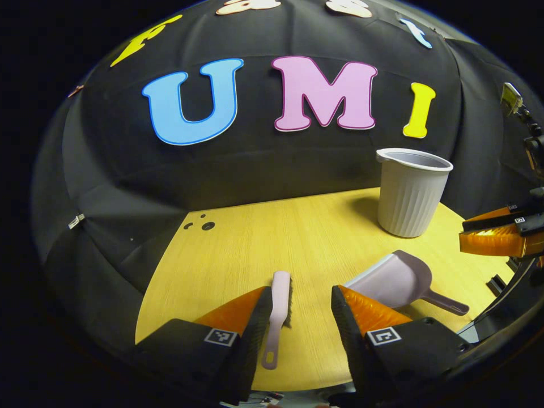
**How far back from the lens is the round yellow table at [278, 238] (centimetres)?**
53.2cm

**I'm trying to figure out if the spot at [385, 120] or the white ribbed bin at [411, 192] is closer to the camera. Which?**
the white ribbed bin at [411, 192]

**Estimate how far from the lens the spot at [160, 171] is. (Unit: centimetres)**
52.9cm

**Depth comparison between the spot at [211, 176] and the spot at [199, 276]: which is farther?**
the spot at [211, 176]

